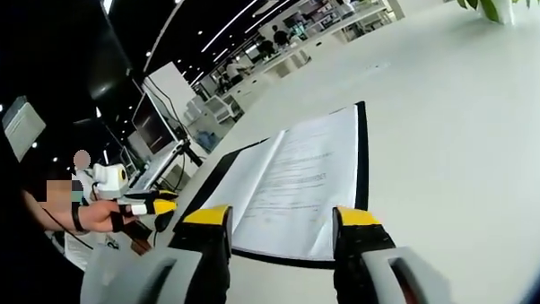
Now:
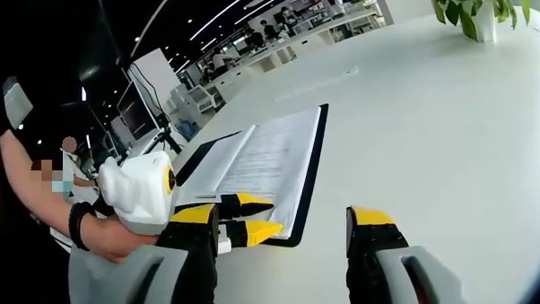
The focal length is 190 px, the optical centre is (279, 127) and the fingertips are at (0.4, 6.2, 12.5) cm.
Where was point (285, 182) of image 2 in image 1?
[332, 192]
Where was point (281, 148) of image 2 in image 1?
[319, 153]
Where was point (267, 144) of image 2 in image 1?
[303, 150]
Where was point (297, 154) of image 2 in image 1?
[340, 159]
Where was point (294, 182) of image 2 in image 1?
[343, 191]
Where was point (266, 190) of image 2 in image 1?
[310, 203]
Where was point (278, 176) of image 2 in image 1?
[322, 185]
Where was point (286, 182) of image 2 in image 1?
[333, 192]
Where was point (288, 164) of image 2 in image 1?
[332, 171]
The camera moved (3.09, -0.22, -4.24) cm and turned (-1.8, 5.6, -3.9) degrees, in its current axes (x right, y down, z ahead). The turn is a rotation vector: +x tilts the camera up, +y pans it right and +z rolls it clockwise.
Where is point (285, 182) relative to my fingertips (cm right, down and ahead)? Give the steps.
Same point in image 1: (332, 192)
Lens distortion: too large to triangulate
Depth ≈ 26.9 cm
Right of the camera ≈ 0.9 cm
Down from the camera ≈ 8.0 cm
From the fingertips = (right, down, depth) - fingertips = (0.9, 8.0, 26.9) - (0.4, 6.2, 12.5) = (0.5, 1.8, 14.4) cm
Between the fingers? no
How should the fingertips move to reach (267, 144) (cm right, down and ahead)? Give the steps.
Same point in image 1: (303, 150)
Lens distortion: small
With the camera's turn undone = (303, 150) rotated by (1.8, -5.6, 3.9) degrees = (283, 145)
Disparity in x = 283 - 267 = 16 px
Pixels from centre = 283 - 279 = 4 px
Depth = (focal length · move right - pixels from centre · move ahead) / disparity = (190 · 3.09 - 4 · (-4.24)) / 16 = (587.1 - (-16.96)) / 16 = 604.06 / 16 = 37.8 cm
Right of the camera = (x - centre x) · depth / focal length = (267 - 279) · 37.8 / 190 = -2.4 cm
Down from the camera = (y - centre y) · depth / focal length = (144 - 127) · 37.8 / 190 = 3.4 cm
From the fingertips = (right, down, depth) - fingertips = (-2.4, 3.4, 37.8) - (0.4, 6.2, 12.5) = (-2.8, -2.8, 25.3) cm
Between the fingers? no
